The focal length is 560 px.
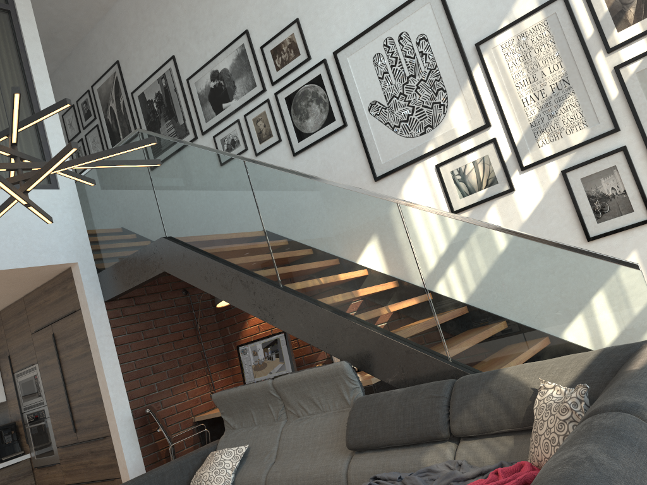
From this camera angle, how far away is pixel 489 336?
2934 mm

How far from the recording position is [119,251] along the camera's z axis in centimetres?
497

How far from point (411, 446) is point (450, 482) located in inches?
19.5

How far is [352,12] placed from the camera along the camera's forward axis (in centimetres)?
467

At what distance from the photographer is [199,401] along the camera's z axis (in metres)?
5.51

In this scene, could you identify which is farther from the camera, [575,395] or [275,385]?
[275,385]

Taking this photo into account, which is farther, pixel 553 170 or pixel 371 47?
pixel 371 47

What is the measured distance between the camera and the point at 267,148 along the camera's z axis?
17.5 ft

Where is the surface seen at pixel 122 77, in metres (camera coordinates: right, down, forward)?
(-2.40, -1.97, 6.70)

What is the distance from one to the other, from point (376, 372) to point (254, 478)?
3.28 feet

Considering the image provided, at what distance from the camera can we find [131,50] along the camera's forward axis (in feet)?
21.6

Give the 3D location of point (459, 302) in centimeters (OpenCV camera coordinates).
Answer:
(73, 33, 302)

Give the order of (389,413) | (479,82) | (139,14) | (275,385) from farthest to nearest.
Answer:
(139,14)
(479,82)
(275,385)
(389,413)

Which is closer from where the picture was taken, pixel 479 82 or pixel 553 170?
pixel 553 170

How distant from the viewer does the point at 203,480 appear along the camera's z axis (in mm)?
3532

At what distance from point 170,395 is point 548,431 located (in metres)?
3.97

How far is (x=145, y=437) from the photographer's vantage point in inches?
196

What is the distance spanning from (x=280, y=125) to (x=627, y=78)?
2.90 metres

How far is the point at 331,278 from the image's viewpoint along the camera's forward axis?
3543mm

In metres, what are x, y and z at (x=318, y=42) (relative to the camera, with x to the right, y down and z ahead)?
(-0.04, -1.75, 4.91)

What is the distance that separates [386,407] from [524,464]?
0.89m

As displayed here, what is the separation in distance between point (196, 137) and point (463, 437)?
4352 mm

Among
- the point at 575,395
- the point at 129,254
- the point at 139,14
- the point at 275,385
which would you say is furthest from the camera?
the point at 139,14
